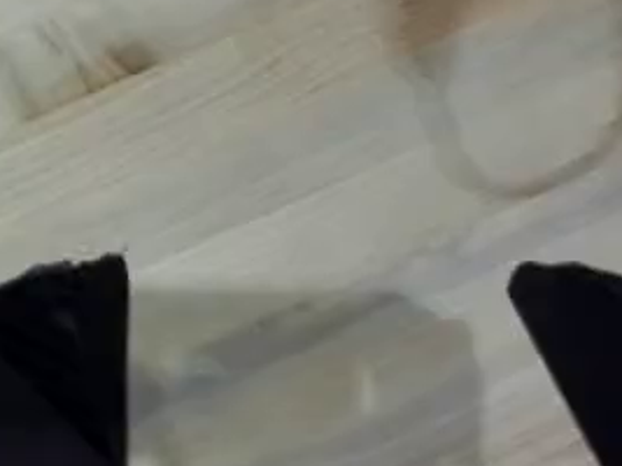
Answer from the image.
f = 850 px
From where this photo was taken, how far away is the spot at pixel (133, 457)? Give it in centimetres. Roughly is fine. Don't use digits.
forty centimetres
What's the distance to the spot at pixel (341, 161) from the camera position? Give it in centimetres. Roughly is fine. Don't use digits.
forty-three centimetres
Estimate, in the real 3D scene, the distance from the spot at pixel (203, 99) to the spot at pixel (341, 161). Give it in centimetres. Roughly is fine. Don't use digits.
eight centimetres
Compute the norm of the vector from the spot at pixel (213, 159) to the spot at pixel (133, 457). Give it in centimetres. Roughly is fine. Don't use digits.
fifteen centimetres
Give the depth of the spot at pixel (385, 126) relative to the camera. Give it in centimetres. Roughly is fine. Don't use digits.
forty-four centimetres
